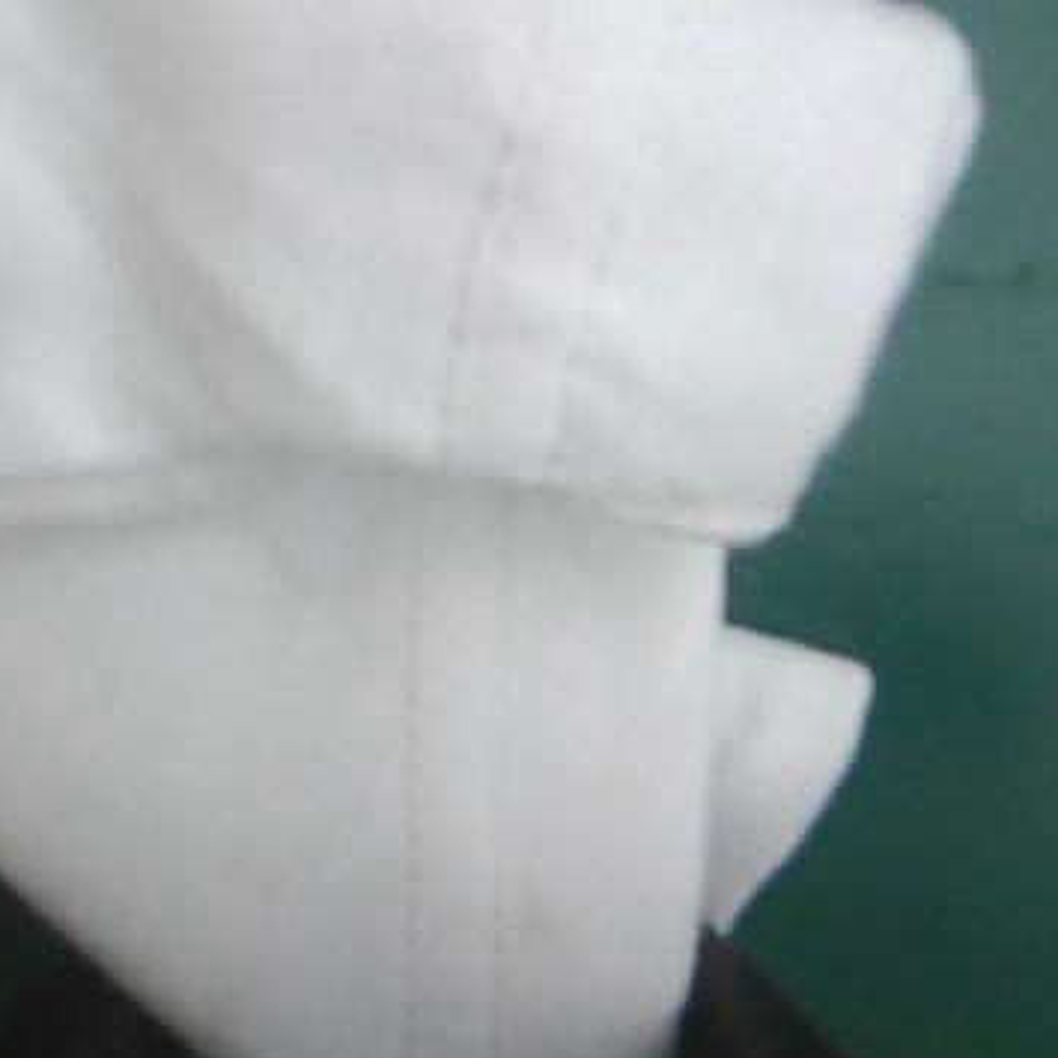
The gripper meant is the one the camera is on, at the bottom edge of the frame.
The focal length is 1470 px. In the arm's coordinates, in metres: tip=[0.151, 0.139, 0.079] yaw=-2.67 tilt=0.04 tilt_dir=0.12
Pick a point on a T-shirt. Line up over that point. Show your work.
T-shirt: at (400, 838)
Spot straight below the gripper: (412, 1033)
Gap right in the image ≈ -0.001 m
Gap up in the image ≈ 0.026 m
Image right, in the arm's axes = (cos(yaw), sin(yaw)) = (cos(-2.67), sin(-2.67)) = (-0.891, -0.454)
Image up, in the arm's axes = (-sin(yaw), cos(yaw)) = (0.454, -0.891)
Move = gap right × image right + gap up × image up = -0.001 × (-0.891, -0.454) + 0.026 × (0.454, -0.891) = (0.013, -0.023) m
New position = tip + move = (0.151, 0.139) + (0.013, -0.023) = (0.164, 0.116) m
Length of the move = √(0.013² + (-0.023)²) = 0.026 m
Lined up to begin with (within 0.02 m)? 0.026 ≥ 0.02, so no
